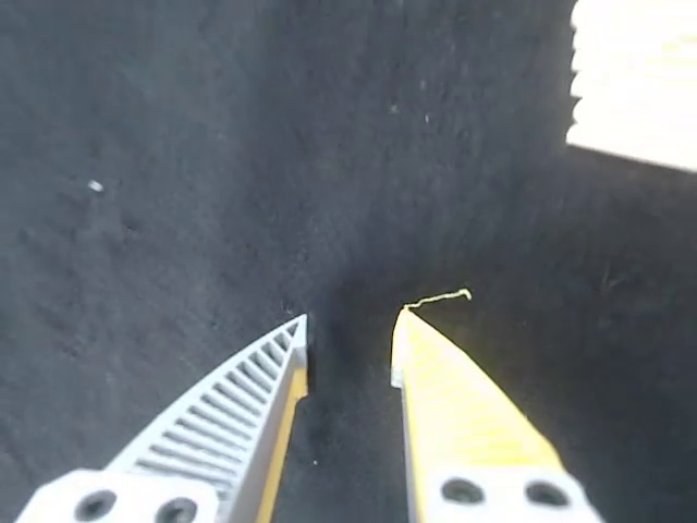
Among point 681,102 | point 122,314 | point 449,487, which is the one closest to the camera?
point 449,487

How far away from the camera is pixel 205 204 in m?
0.129

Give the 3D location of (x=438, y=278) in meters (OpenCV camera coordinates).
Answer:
(0.026, 0.006, 0.127)

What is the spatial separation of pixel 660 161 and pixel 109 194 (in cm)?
13.6

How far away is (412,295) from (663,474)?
0.269ft

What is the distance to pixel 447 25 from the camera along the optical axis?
116 mm

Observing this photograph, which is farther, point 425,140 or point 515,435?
point 425,140

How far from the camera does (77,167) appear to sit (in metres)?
0.131

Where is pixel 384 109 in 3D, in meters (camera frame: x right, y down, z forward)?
(0.012, -0.036, 0.121)

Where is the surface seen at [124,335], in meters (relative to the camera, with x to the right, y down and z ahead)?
(-0.059, 0.022, 0.138)

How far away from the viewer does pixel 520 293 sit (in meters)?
0.126

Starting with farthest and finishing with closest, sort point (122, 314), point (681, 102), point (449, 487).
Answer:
point (122, 314), point (681, 102), point (449, 487)

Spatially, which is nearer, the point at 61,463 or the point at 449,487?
the point at 449,487

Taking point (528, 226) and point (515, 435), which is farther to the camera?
point (528, 226)

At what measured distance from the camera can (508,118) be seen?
0.119 metres

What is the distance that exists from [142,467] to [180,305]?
0.060 metres

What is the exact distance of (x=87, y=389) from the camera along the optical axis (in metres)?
0.142

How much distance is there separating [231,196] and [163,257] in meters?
0.025

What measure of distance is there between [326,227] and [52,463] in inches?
4.26

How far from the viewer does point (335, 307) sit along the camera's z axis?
0.429 ft

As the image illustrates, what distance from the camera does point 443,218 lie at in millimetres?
124

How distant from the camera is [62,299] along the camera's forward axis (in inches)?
5.42

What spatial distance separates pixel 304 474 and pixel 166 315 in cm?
5.9
